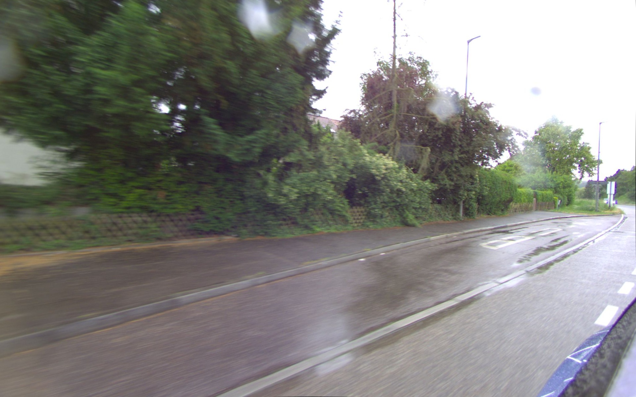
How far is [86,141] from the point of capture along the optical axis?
6.04m

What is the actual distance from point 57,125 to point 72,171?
985mm

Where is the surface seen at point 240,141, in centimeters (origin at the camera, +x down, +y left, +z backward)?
(-94, 134, -601)

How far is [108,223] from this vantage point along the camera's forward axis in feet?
20.8

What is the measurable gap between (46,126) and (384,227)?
361 inches

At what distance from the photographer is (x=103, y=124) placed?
5.82 meters

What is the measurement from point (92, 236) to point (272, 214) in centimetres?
394

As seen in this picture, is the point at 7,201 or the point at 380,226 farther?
the point at 380,226

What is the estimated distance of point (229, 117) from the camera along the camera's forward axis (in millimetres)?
6965

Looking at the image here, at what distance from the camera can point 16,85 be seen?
5065mm

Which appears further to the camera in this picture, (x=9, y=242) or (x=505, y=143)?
(x=505, y=143)

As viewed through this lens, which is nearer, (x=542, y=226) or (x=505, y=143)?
(x=505, y=143)

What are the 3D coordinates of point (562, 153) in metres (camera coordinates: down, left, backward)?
(-4.94, -30.79, -40.65)

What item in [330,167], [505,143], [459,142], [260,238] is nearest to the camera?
[260,238]

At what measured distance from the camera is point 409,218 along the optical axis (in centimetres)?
1159

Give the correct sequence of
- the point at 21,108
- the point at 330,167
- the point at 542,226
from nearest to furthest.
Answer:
the point at 21,108, the point at 330,167, the point at 542,226

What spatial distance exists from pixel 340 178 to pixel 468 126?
25.2 feet

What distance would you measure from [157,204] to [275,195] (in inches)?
105

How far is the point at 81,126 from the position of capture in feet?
18.1

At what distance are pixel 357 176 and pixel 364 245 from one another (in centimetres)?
426

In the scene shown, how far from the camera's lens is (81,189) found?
6.38m

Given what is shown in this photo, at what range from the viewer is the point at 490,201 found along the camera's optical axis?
1796 centimetres

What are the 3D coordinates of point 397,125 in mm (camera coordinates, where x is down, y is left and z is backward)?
(-2907, -3693, -14407)
